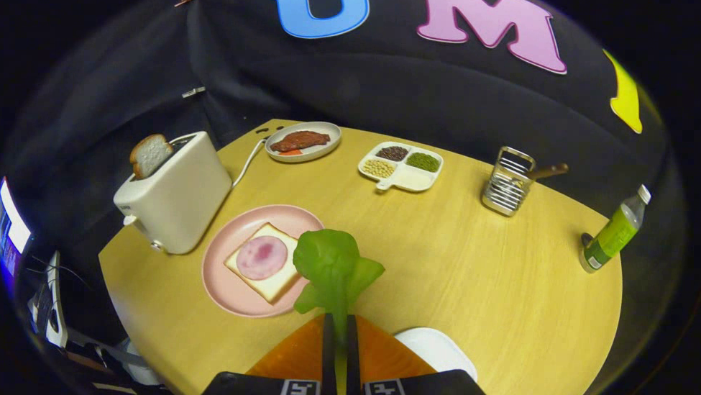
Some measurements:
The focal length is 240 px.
white tray (x, y): (441,350)
white toaster in frame: Yes
pink plate pixel: (236,296)
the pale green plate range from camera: Pale green plate not visible
